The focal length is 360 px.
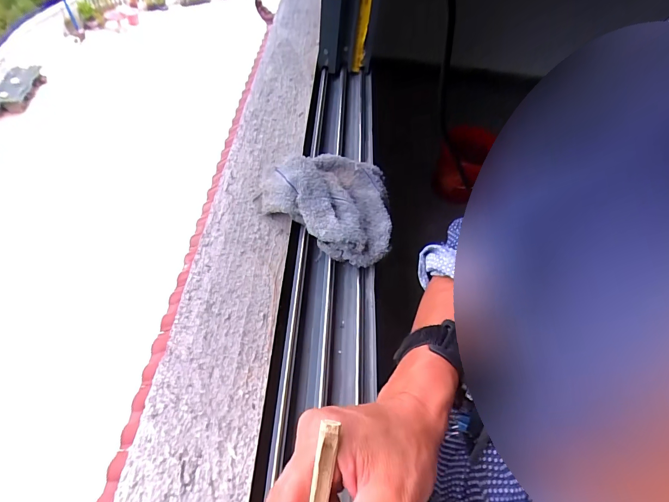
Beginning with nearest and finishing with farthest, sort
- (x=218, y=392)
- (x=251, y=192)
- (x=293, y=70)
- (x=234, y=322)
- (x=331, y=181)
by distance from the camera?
(x=218, y=392) < (x=234, y=322) < (x=331, y=181) < (x=251, y=192) < (x=293, y=70)

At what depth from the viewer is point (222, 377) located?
0.350 metres

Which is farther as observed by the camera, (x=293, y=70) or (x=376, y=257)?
(x=293, y=70)

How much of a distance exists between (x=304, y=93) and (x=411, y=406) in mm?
593

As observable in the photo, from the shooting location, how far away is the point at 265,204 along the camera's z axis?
447 mm

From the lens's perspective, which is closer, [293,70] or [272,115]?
[272,115]

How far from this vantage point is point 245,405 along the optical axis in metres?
0.335

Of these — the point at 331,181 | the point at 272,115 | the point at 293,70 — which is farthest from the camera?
the point at 293,70

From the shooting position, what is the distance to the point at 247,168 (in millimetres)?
522

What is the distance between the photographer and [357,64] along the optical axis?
2.234ft

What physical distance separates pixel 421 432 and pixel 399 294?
4.951 ft

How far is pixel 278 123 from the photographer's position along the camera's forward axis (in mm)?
596

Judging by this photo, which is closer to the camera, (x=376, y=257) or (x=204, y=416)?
(x=204, y=416)

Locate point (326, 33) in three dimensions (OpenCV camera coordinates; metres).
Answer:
(-0.012, -0.335, 0.558)

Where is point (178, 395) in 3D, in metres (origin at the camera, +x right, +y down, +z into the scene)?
(-0.145, 0.134, 0.337)

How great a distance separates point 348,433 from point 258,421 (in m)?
0.151

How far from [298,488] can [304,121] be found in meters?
0.539

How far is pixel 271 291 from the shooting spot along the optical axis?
40.7cm

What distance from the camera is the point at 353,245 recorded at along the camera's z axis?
375 mm

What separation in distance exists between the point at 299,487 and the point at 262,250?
0.286 m

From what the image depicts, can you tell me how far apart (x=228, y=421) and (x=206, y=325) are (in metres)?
0.099

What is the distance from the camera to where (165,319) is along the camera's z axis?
1.517m

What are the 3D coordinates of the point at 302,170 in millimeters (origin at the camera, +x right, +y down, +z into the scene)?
(-37, -93, 417)
